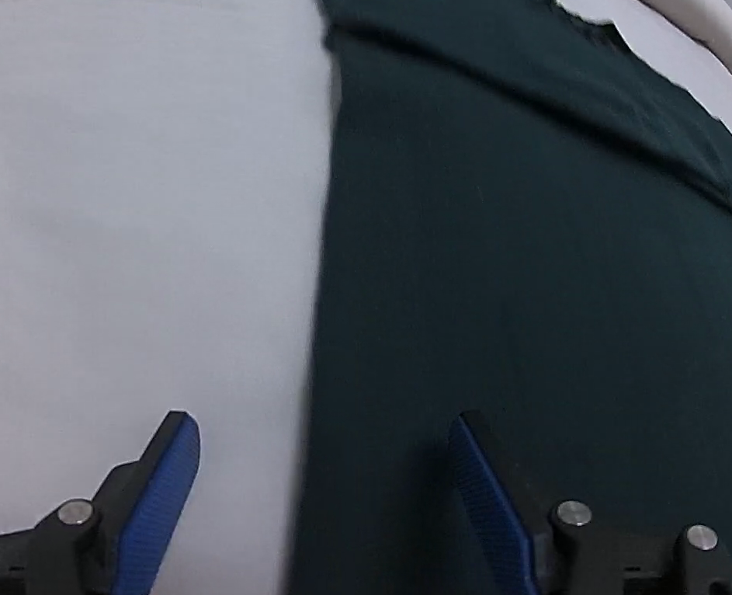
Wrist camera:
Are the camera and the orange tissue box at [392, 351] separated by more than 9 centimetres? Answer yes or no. I can't see the orange tissue box here.
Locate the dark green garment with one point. [539, 261]
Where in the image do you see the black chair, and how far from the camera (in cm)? I can't find the black chair in this picture.
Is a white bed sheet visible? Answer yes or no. Yes.
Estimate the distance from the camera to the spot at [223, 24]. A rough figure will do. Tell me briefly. The camera is 21 centimetres from the spot at [223, 24].
